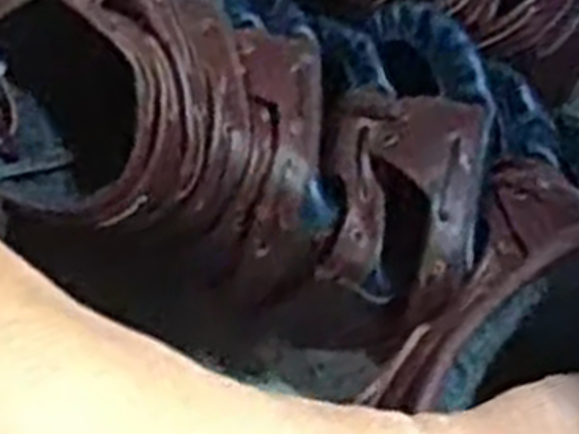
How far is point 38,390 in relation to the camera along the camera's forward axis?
0.159 meters

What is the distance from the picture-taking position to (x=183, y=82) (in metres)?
0.695

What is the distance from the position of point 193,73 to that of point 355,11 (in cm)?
11.9

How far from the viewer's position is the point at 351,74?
2.487ft

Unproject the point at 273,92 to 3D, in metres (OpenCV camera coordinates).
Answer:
(-0.009, -0.074, 0.738)

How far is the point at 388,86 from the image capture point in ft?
2.489

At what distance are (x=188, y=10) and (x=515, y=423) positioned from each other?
55.1cm

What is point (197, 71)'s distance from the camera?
0.707 m

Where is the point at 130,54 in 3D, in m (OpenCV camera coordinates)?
(-0.084, -0.086, 0.659)

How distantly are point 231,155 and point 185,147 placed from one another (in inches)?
1.09

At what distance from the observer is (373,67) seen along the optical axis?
0.759m

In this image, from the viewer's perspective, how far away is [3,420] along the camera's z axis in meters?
0.155

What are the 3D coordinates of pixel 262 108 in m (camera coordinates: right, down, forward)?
(-0.016, -0.063, 0.724)

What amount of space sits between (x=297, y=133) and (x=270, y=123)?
17 millimetres

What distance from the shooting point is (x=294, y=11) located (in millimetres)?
770

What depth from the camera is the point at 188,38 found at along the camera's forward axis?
715 mm

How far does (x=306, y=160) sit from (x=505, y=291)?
48.2cm

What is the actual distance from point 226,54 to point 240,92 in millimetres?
27
